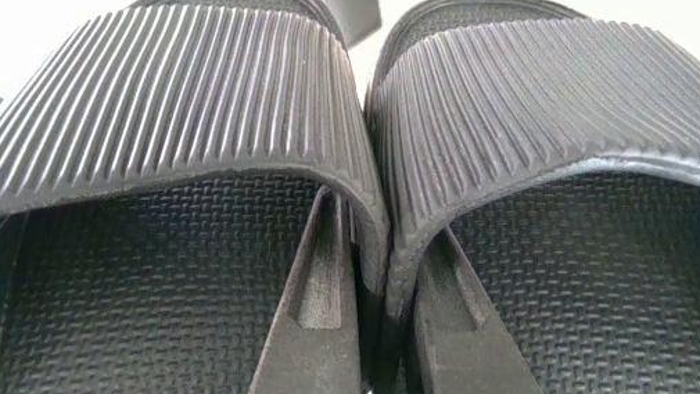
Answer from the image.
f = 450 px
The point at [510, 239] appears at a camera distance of 11.7 cm.
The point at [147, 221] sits 11.6 cm from the camera.
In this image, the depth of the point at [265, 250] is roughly 11.3 cm.
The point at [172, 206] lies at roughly 11.9 cm from the camera.
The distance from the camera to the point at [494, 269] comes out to 11.3 cm.
